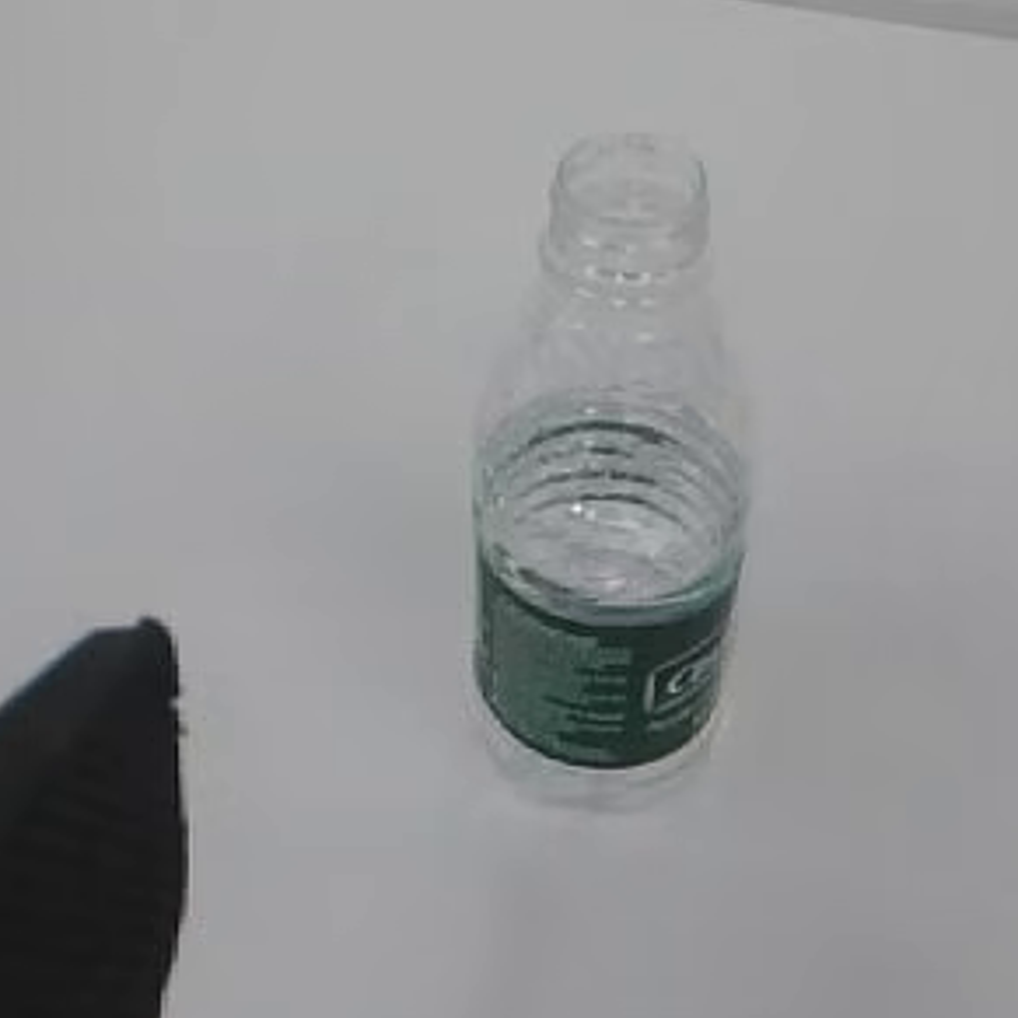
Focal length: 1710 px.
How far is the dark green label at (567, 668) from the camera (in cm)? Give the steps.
Actual size ≈ 5.4 cm
Edge pixels: (477, 662), (718, 679)
Size in the image = √((718 − 477)² + (679 − 662)²) = 242 px
Distance = focal length × actual size ÷ size in the image = 1710 × 5.4 ÷ 242 = 38.2 cm
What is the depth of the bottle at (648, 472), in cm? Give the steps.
Actual size ≈ 5.6 cm
Edge pixels: (477, 472), (746, 472)
Size in the image = 746 − 477 = 269 px
Distance = focal length × actual size ÷ size in the image = 1710 × 5.6 ÷ 269 = 35.6 cm
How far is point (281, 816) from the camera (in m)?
0.407
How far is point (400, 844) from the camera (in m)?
0.403
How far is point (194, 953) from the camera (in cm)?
38.1
